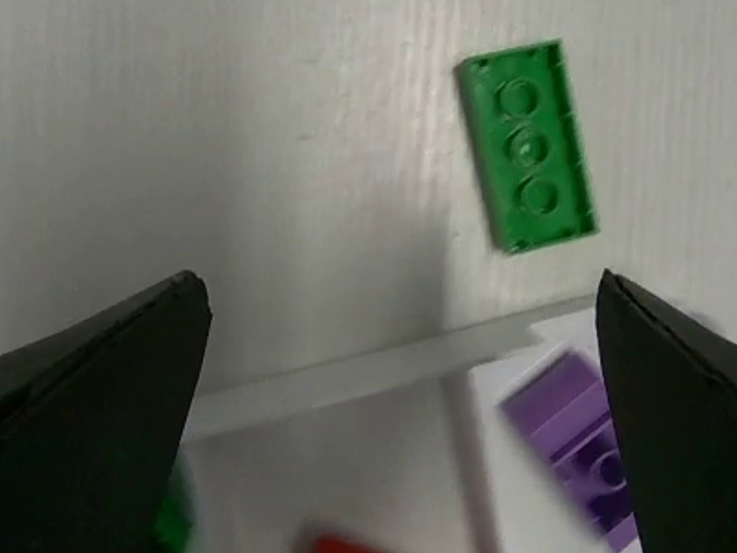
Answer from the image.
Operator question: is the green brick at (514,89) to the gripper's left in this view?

No

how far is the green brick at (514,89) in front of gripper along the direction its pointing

9.6 cm

